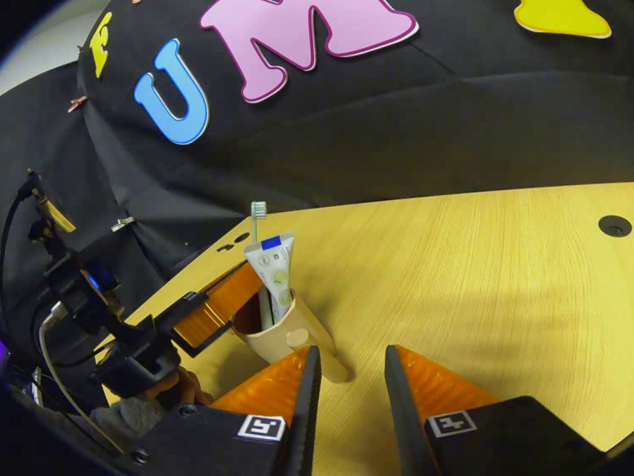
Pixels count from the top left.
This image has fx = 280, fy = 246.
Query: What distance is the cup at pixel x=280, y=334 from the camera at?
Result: 8.4 inches.
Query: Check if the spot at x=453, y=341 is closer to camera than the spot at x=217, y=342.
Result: Yes.
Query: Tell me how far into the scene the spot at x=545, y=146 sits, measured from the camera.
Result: 11.0 inches.
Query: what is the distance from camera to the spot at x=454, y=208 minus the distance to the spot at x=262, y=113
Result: -3.6 inches.
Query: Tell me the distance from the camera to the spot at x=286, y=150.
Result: 21.9 inches.
